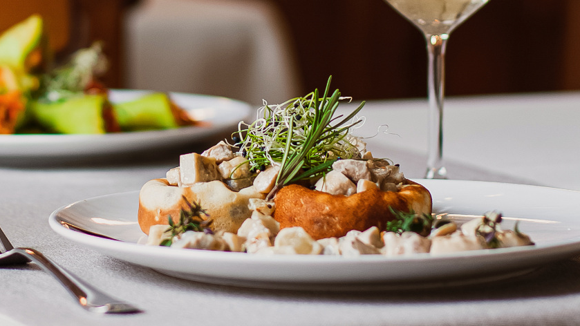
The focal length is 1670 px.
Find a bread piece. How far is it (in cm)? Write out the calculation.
Pixel: (345, 208)
Opposite edges: (274, 215), (431, 202)
Size in the image = √((431 − 274)² + (215 − 202)²) = 158 px
Actual size ≈ 7.5 cm
Distance from the camera = focal length × actual size / size in the image = 1670 × 7.5 / 158 = 79.3 cm
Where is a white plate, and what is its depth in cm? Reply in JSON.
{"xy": [33, 143], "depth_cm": 106.4}
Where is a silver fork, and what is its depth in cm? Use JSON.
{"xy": [32, 256], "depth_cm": 79.9}
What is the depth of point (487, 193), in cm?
87.8
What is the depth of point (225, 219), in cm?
80.9
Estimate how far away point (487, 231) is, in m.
0.767
